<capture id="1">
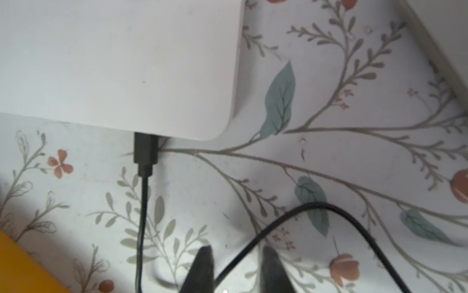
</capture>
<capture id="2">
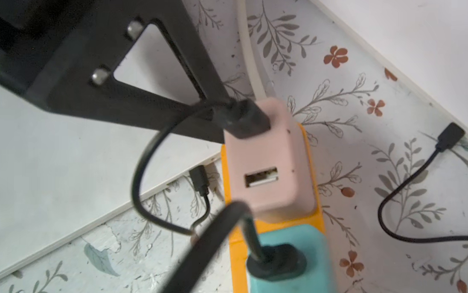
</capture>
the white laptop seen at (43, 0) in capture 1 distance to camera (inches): 3.9
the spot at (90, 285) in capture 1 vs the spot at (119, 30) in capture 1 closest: spot at (119, 30) in capture 1
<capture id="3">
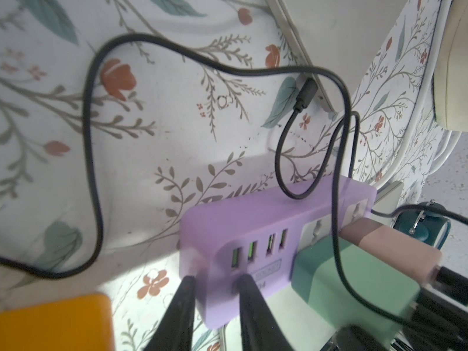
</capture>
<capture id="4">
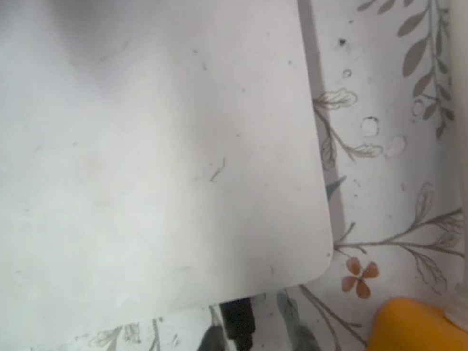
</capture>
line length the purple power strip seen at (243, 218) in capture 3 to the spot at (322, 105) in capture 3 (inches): 3.5
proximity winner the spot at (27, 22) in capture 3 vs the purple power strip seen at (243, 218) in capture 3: spot at (27, 22) in capture 3
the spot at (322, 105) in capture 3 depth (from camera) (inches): 5.1
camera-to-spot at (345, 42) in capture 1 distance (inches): 3.8
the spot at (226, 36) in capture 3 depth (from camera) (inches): 3.3
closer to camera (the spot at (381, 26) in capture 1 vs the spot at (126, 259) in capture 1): spot at (381, 26) in capture 1
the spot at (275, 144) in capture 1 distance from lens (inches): 4.3
